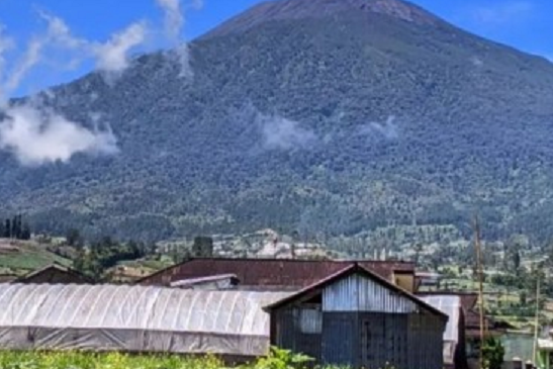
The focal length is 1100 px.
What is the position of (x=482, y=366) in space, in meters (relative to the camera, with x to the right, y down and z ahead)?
(6.09, 5.38, 32.72)

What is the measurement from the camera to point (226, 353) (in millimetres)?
36835

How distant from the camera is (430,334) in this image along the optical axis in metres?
34.6

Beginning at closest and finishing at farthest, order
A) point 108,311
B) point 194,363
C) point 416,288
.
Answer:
1. point 194,363
2. point 108,311
3. point 416,288

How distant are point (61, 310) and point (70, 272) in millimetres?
18573

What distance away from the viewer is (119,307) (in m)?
38.0

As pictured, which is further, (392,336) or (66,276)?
(66,276)

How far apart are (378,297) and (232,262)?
27.4 metres

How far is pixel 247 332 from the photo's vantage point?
37.1m

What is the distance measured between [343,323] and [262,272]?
25897mm

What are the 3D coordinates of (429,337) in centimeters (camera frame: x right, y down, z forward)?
(477, 478, 3457)

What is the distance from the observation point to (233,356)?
36781mm

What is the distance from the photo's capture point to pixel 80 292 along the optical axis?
38.9m

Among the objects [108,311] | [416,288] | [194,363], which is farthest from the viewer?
[416,288]

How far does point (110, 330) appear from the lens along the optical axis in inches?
1456

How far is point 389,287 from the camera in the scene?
34904mm

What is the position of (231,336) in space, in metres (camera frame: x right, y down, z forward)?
(-1.54, 5.12, 37.02)

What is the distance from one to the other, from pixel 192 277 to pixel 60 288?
20672 millimetres

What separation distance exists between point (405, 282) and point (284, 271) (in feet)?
49.1

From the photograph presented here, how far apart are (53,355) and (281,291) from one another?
38.9 feet

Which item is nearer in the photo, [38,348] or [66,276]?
[38,348]

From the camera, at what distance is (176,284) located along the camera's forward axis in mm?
55242
